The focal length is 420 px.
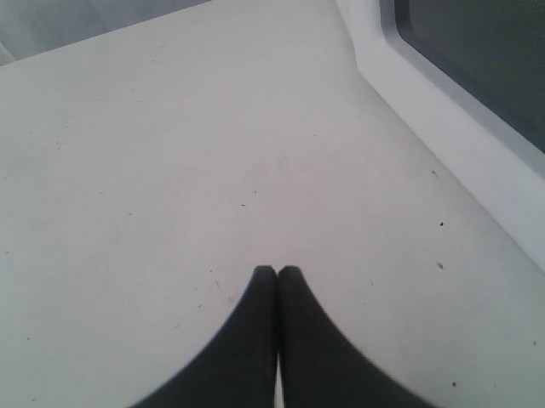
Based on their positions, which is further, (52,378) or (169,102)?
(169,102)

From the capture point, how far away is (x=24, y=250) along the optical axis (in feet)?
1.207

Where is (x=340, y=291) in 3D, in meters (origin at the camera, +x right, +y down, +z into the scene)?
(0.044, 0.067, 0.265)

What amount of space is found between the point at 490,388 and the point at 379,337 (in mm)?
57

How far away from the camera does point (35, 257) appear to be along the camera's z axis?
0.358 meters

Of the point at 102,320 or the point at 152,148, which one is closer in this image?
the point at 102,320

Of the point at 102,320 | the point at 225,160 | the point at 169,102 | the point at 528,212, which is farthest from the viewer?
the point at 169,102

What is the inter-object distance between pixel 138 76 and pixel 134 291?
1.148 feet

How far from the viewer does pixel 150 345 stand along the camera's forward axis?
26.7cm

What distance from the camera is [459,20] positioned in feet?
0.882

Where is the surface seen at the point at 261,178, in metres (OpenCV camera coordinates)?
(-0.009, -0.006, 0.367)

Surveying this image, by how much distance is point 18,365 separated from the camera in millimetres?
280

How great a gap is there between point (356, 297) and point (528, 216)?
107mm

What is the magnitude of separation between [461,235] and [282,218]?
4.94 inches

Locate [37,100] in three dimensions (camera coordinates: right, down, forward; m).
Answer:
(-0.317, -0.115, 0.576)

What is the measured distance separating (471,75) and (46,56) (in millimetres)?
651

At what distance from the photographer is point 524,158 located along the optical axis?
231mm

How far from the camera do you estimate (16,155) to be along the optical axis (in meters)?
0.487

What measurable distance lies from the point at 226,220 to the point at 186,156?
0.106m

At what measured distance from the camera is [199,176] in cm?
38.9

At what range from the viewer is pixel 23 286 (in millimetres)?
335

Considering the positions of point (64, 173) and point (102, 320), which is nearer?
point (102, 320)

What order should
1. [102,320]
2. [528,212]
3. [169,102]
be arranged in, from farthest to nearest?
[169,102] → [102,320] → [528,212]
